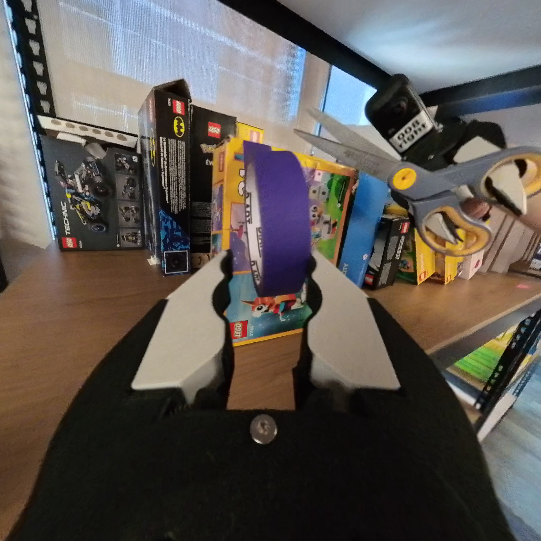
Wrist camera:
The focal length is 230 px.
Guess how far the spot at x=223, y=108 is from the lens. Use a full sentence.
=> From the viewpoint of this photo, the spot at x=223, y=108 is 62.9 cm away.
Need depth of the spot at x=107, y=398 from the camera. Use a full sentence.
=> The spot at x=107, y=398 lies at roughly 6.0 cm from the camera.
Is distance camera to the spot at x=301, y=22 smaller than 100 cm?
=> Yes.
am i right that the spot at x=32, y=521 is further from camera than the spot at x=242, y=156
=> No.
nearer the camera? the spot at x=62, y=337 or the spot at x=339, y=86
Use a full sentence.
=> For the spot at x=62, y=337 versus the spot at x=339, y=86, closer to the camera is the spot at x=62, y=337.
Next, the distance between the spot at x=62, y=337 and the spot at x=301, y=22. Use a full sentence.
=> The distance from the spot at x=62, y=337 to the spot at x=301, y=22 is 87.8 cm.
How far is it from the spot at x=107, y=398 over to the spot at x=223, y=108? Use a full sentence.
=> Measured in 3D, the distance from the spot at x=107, y=398 to the spot at x=223, y=108 is 75.1 cm.
